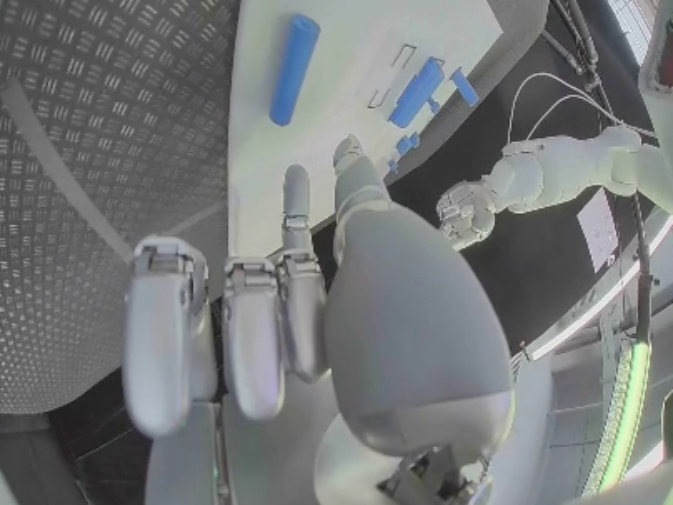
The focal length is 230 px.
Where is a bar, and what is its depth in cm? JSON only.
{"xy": [294, 67], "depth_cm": 9.8}
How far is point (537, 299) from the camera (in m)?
0.867
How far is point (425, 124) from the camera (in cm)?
37.9
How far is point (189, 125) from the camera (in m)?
0.102
